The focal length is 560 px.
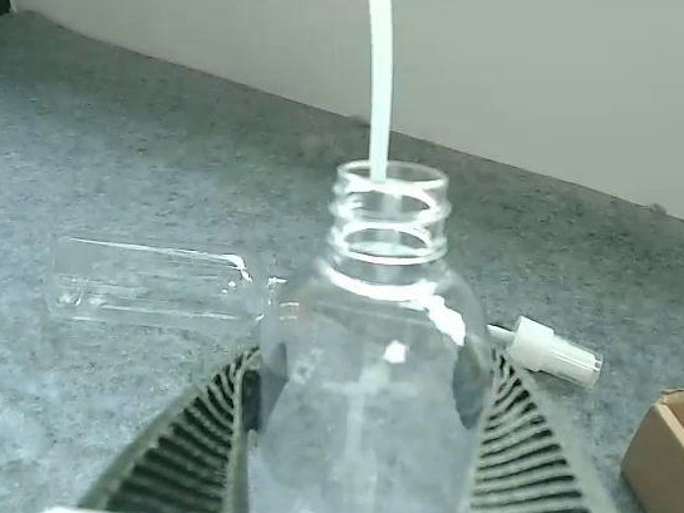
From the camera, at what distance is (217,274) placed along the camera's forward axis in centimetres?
31.4

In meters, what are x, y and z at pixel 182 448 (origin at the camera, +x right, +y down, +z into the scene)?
(-0.024, 0.029, 0.089)

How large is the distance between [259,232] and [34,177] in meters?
0.159

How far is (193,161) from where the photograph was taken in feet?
1.363

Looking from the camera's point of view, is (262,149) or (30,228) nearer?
(30,228)

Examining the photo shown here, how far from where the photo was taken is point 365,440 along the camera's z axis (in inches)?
3.80

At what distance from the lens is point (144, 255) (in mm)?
322

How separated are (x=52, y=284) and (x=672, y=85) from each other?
1.293 feet

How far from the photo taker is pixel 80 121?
1.492ft

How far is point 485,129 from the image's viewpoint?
0.447 meters

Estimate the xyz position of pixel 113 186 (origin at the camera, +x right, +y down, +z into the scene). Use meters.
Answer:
(-0.150, -0.046, 0.379)

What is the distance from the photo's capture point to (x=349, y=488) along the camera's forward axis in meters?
0.100

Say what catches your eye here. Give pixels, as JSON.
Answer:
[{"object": "dip tube", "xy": [379, 57]}, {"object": "clear bottle", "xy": [373, 334]}]

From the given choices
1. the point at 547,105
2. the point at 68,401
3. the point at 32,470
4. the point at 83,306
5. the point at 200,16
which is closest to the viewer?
the point at 32,470

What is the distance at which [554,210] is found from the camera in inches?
15.57

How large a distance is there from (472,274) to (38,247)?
246 millimetres

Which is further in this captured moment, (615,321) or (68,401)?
(615,321)

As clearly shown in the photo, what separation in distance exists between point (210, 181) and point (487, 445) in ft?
1.093
